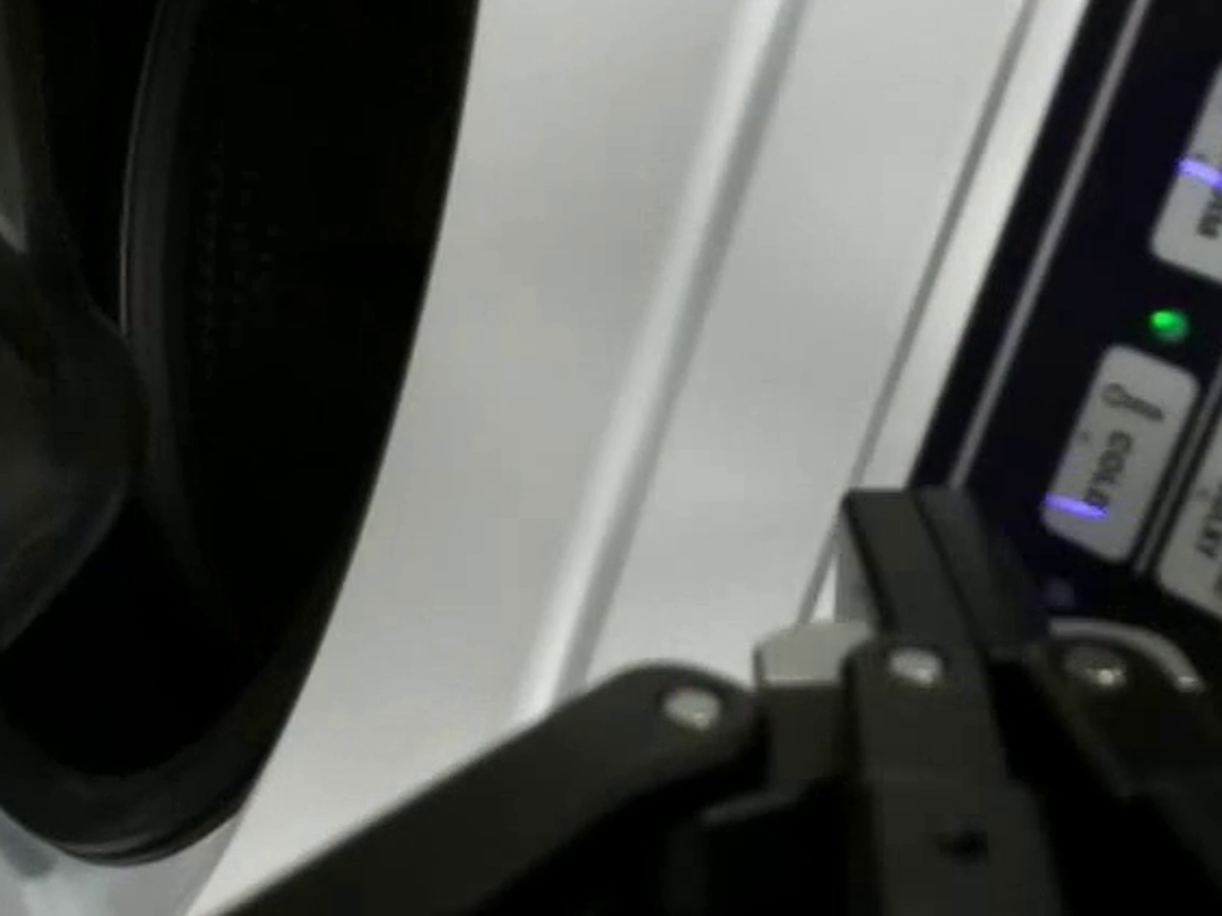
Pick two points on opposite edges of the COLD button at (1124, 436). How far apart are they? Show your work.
Real size ≈ 2.3 cm
Edges: (1079, 543), (1156, 361)
Size in pixels = √((1156 − 1079)² + (543 − 361)²) = 198 px
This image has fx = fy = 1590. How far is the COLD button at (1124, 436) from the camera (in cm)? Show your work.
Distance = focal length × real size ÷ size in pixels = 1590 × 2.3 ÷ 198 = 18.5 cm
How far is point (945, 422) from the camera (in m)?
0.201
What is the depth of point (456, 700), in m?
0.272
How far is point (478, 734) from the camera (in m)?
0.266
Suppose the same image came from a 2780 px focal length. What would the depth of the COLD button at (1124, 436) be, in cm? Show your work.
Distance = focal length × real size ÷ size in pixels = 2780 × 2.3 ÷ 198 = 32.3 cm
